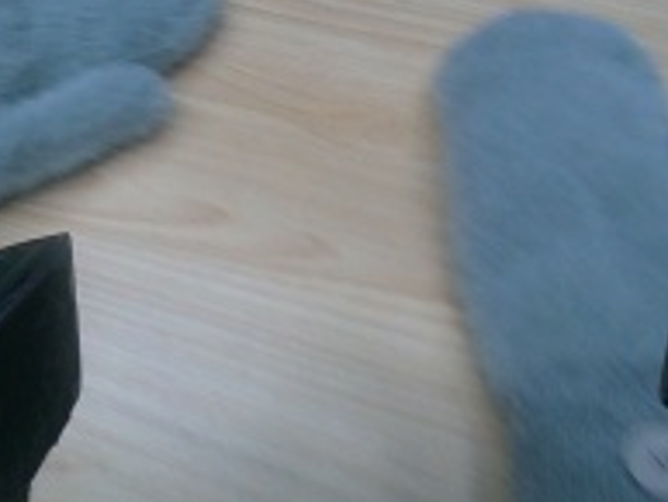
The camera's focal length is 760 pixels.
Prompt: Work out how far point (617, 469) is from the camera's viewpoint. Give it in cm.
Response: 16.9 centimetres

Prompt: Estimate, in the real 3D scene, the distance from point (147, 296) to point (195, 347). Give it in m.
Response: 0.025 metres

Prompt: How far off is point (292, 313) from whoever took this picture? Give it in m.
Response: 0.230 metres

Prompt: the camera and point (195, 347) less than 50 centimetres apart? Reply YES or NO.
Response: YES

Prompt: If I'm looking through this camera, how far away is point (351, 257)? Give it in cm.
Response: 24.4 centimetres

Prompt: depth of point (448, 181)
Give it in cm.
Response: 26.2 centimetres

